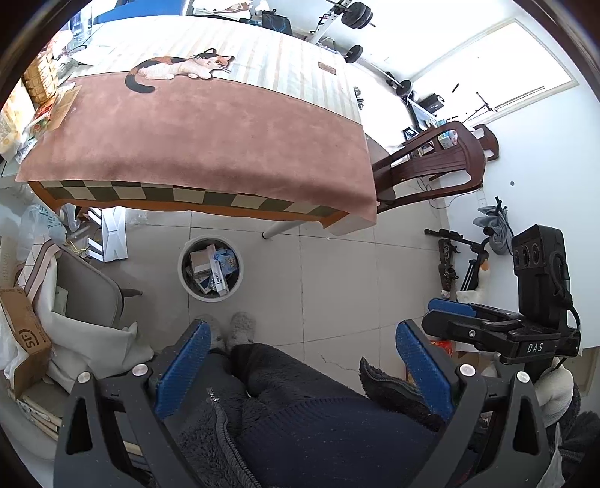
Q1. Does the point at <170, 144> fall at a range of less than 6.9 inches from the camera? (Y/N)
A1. N.

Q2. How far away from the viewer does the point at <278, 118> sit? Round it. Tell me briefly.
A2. Depth: 18 inches.

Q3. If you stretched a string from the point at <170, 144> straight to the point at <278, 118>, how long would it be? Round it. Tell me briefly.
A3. Approximately 10 inches.

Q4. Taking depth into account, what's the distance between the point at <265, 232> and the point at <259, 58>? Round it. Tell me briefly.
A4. Roughly 32 inches.

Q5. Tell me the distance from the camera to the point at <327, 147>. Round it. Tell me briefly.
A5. 20 inches or so.

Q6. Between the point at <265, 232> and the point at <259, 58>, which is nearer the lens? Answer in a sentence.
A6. It's the point at <259, 58>.

